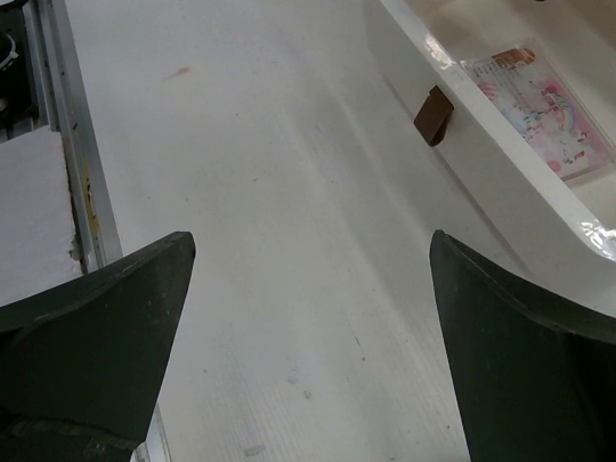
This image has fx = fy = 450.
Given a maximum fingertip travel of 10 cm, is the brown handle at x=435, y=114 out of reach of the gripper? yes
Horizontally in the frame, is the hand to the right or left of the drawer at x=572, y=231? left
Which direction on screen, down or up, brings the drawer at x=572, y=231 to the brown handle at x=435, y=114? up
